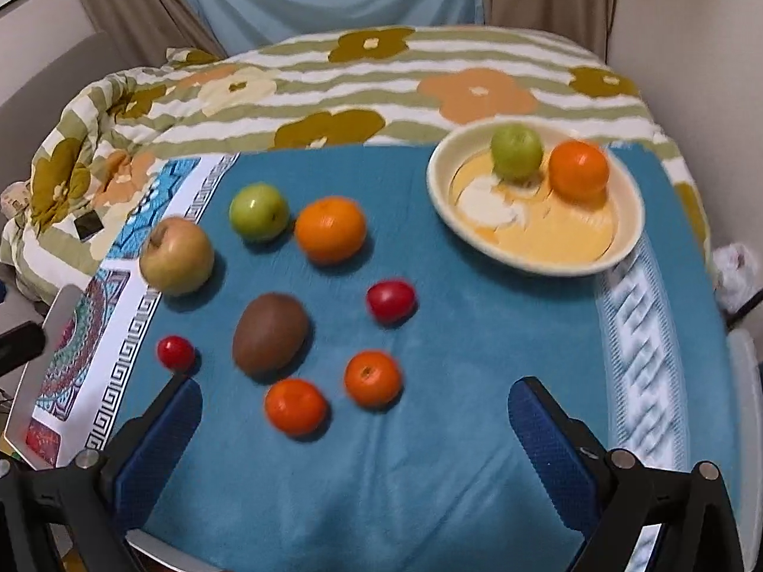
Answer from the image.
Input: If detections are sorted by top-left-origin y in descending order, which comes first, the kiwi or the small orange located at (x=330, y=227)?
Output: the kiwi
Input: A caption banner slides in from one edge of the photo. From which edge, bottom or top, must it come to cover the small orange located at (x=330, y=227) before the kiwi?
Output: top
